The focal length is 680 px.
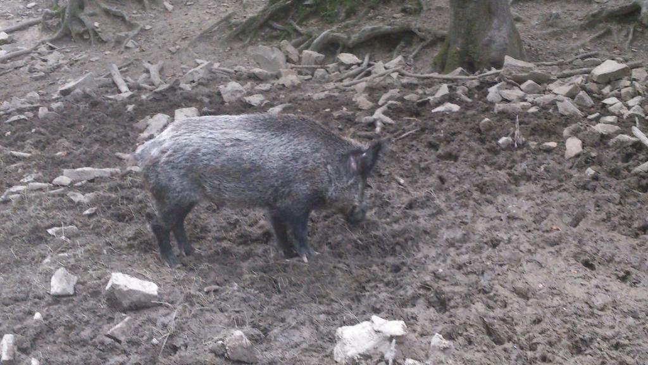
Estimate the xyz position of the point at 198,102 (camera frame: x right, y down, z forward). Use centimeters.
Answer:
(-146, -93, 789)

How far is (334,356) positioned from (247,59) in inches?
261

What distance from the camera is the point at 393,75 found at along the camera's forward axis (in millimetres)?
7992

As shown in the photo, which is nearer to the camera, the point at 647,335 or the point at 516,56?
the point at 647,335

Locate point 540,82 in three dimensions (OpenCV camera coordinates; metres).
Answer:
(2.29, -1.06, 7.20)

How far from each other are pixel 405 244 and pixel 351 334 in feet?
4.19

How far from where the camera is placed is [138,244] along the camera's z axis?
5039 millimetres

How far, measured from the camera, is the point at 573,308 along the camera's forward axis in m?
4.02

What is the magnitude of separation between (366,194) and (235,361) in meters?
2.25

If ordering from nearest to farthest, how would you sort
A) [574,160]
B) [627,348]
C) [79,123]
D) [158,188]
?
[627,348] < [158,188] < [574,160] < [79,123]

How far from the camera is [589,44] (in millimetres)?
8344

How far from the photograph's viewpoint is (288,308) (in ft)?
14.0

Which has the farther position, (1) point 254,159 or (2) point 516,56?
(2) point 516,56

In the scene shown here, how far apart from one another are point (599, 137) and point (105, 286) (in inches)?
165

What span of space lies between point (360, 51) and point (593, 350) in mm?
6197

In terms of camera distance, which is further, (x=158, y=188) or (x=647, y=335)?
(x=158, y=188)

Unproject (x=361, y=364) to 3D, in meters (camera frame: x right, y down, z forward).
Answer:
(0.20, 0.98, 3.66)

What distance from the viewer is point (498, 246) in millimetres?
4750

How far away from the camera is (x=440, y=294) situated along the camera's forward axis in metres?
4.29

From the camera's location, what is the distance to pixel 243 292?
441 cm

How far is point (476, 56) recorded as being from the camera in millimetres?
7734

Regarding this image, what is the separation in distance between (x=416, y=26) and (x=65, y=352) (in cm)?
655

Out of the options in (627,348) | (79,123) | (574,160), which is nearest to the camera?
(627,348)
